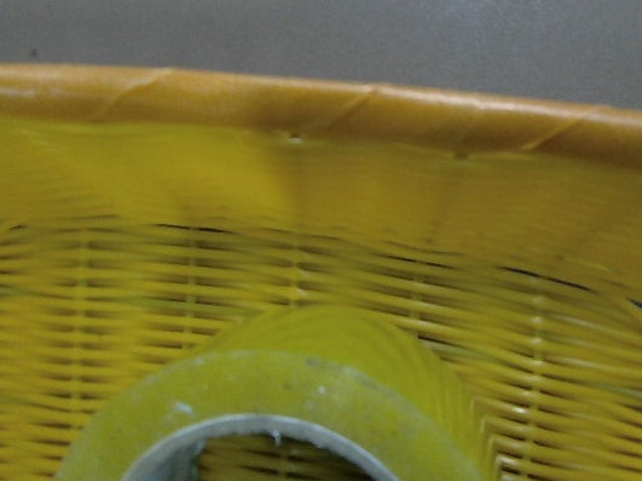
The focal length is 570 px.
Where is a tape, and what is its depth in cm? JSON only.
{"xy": [330, 377], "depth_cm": 12.3}
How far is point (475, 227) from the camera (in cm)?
15.2
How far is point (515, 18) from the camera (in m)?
0.182
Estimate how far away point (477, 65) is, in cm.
18.3
